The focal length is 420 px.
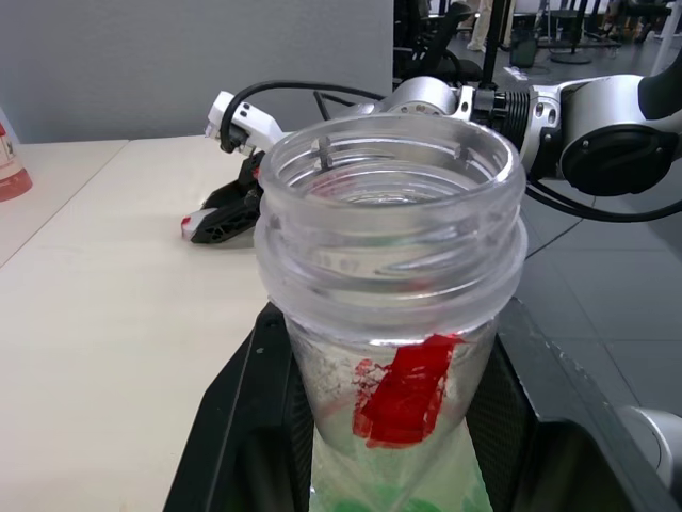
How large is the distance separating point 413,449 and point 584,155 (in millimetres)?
266

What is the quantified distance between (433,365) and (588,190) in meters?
0.28

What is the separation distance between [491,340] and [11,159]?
0.57 metres

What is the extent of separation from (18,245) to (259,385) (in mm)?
438

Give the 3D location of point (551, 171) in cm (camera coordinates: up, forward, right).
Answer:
(6.0, 29.7, 15.1)

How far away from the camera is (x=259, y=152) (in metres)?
0.33

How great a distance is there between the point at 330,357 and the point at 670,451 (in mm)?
336

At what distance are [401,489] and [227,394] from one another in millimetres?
40

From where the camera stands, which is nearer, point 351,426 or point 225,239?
point 351,426

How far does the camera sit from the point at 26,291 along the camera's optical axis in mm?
332

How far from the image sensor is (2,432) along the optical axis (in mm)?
231

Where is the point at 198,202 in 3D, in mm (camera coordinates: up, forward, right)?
(55, 436, -148)

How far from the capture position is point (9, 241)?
1.290 feet

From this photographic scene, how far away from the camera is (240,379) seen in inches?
2.46

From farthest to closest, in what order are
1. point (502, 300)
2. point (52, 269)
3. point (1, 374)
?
1. point (52, 269)
2. point (1, 374)
3. point (502, 300)

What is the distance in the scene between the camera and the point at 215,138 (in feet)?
1.07

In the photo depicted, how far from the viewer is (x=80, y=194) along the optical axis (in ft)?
1.53

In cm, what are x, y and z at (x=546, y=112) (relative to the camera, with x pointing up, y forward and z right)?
(9.6, 28.1, 13.9)

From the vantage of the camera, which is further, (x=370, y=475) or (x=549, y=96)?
(x=549, y=96)

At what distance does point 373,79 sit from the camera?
619 mm

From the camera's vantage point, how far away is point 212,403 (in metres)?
0.06

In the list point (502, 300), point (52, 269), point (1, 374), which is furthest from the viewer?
point (52, 269)

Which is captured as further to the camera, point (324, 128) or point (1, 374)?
point (1, 374)
